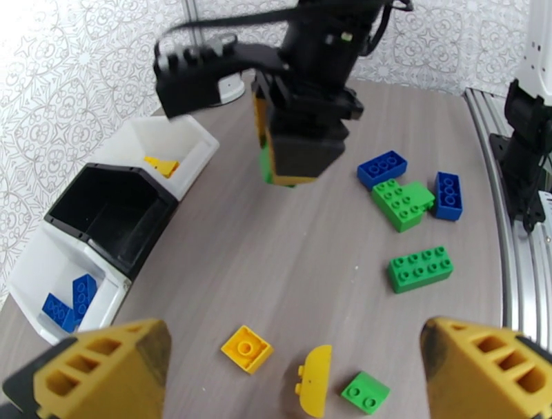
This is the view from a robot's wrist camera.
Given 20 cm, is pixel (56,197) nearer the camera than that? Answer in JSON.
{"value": false}
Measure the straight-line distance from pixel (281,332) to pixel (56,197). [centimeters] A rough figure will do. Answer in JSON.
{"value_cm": 51}
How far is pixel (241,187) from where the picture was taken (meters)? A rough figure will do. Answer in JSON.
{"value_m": 0.39}
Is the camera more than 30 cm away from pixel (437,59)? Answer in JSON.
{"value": true}
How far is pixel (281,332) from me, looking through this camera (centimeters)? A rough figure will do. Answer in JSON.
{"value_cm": 25}
